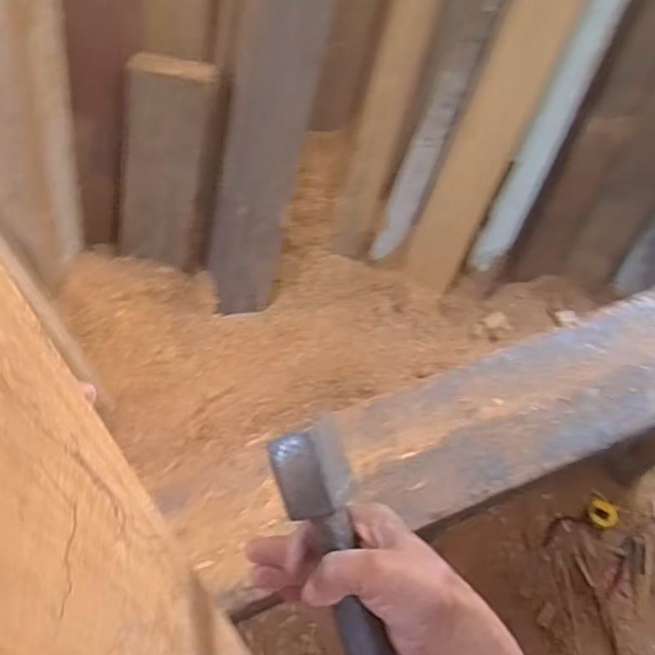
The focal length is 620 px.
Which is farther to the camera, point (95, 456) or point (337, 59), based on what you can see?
point (337, 59)

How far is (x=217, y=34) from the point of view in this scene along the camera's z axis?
0.921 metres

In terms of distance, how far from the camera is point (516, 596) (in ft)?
4.373

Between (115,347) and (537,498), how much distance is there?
3.098 ft

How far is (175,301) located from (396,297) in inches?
19.13

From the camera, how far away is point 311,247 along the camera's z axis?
49.46 inches

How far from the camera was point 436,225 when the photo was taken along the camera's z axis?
1323mm

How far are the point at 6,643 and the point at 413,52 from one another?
1.071m

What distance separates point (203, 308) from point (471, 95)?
0.638m

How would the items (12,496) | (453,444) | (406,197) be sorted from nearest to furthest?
(12,496) < (453,444) < (406,197)

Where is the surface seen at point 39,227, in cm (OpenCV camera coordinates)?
(-42.7, -14.7, 90.5)

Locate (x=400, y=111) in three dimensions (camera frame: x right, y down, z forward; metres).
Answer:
(0.133, -0.393, 1.128)

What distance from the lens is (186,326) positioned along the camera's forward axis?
1148mm

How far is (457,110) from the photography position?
117.7 centimetres

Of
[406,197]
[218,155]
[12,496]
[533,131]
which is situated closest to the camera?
[12,496]

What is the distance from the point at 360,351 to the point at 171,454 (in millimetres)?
434

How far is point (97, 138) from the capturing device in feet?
3.156

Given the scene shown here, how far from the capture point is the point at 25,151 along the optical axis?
83.9 cm

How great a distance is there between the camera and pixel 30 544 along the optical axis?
0.599 feet

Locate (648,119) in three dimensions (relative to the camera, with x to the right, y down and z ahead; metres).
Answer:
(0.607, -0.394, 1.192)

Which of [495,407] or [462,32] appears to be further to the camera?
[462,32]

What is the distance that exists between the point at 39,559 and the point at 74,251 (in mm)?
924

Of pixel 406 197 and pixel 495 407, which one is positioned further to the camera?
pixel 406 197
